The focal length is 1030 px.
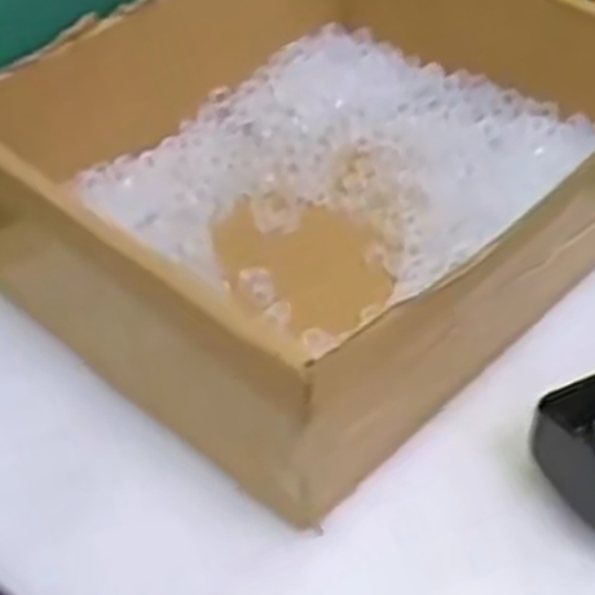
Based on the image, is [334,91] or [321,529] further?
[334,91]

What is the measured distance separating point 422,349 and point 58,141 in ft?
0.54

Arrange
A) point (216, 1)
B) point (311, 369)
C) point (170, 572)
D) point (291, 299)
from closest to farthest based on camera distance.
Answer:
point (311, 369), point (170, 572), point (291, 299), point (216, 1)

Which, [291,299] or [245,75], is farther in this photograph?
[245,75]

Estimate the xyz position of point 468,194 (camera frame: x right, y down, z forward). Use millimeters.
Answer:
(65, -39, 394)

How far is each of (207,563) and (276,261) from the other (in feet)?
0.41

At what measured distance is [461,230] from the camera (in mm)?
381

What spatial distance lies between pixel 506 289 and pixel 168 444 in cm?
11.8

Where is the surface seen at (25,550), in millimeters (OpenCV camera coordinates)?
(-79, 73, 298)

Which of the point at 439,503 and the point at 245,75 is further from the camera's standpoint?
the point at 245,75

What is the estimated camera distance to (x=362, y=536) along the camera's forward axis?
0.30 m

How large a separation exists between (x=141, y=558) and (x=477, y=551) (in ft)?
0.32

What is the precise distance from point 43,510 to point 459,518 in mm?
124

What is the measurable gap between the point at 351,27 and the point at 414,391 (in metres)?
0.20

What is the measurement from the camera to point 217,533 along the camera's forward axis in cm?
30.6

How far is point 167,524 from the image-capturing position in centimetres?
30.8

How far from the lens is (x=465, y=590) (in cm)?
28.9

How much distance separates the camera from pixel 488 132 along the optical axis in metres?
0.41

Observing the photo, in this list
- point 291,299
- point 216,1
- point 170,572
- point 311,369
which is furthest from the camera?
point 216,1

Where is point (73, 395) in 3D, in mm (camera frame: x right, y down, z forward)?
(-74, 32, 342)

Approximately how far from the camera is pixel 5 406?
33.7 centimetres

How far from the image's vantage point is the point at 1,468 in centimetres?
31.8

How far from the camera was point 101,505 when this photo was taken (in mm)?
312
